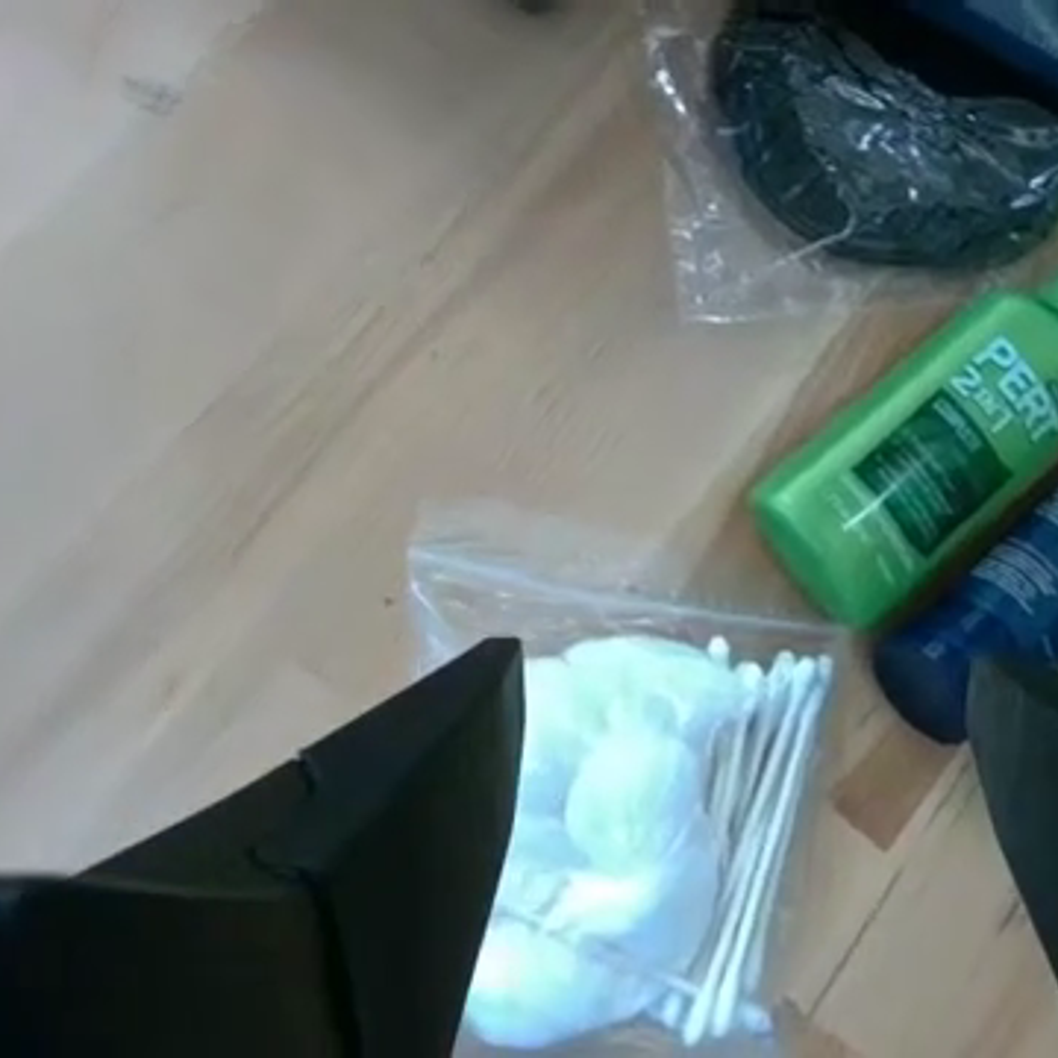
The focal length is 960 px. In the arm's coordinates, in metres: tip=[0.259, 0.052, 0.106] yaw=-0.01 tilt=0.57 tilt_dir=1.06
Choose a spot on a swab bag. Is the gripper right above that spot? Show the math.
Swab bag: at (630, 794)
Where the gripper would land: (599, 693)
Offset right in the image ≈ 0.004 m
Offset up in the image ≈ -0.018 m
Image right, in the arm's axes = (cos(yaw), sin(yaw)) = (cos(-0.01), sin(-0.01)) = (1.000, -0.010)
Image up, in the arm's axes = (-sin(yaw), cos(yaw)) = (0.010, 1.000)
Move = offset right × image right + offset up × image up = 0.004 × (1.000, -0.010) + (-0.018) × (0.010, 1.000) = (0.004, -0.018) m
Target = tip + move = (0.259, 0.052) + (0.004, -0.018) = (0.263, 0.034) m
Length of the move = √(0.004² + (-0.018)²) = 0.018 m
Lined up (within 0.02 m)? 0.018 < 0.02, so yes
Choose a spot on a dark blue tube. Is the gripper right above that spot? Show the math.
Dark blue tube: at (1053, 559)
Where the gripper would land: (599, 693)
Offset right in the image ≈ 0.100 m
Offset up in the image ≈ 0.029 m
Image right, in the arm's axes = (cos(yaw), sin(yaw)) = (cos(-0.01), sin(-0.01)) = (1.000, -0.010)
Image up, in the arm's axes = (-sin(yaw), cos(yaw)) = (0.010, 1.000)
Move = offset right × image right + offset up × image up = 0.100 × (1.000, -0.010) + 0.029 × (0.010, 1.000) = (0.100, 0.028) m
Target = tip + move = (0.259, 0.052) + (0.100, 0.028) = (0.359, 0.080) m
Length of the move = √(0.100² + 0.028²) = 0.104 m
Lined up (within 0.02 m)? 0.104 ≥ 0.02, so no
